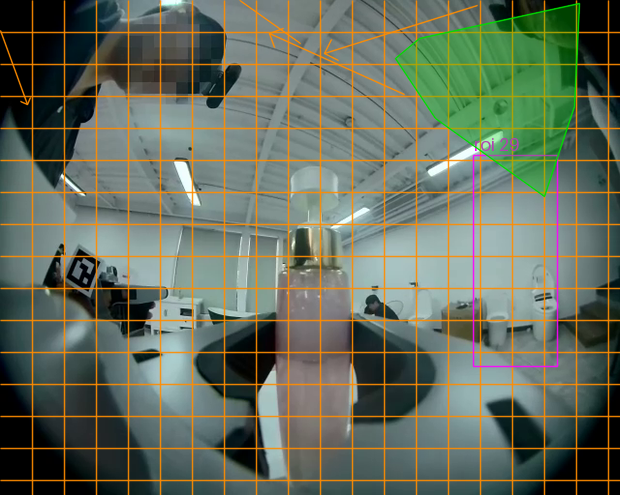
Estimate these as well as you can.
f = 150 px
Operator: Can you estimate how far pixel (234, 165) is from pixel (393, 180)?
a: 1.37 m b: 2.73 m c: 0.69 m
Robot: b
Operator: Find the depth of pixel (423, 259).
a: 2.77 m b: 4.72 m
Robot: a
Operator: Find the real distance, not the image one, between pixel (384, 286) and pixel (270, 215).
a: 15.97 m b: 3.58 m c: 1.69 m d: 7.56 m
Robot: b
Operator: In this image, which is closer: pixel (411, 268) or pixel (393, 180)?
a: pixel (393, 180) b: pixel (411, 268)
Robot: a
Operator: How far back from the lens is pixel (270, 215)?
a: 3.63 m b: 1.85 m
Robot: a
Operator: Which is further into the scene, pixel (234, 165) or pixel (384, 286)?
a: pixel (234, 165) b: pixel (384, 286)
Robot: b
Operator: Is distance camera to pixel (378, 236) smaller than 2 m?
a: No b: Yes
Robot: a
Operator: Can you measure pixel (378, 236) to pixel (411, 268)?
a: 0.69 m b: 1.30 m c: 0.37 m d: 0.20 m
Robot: b
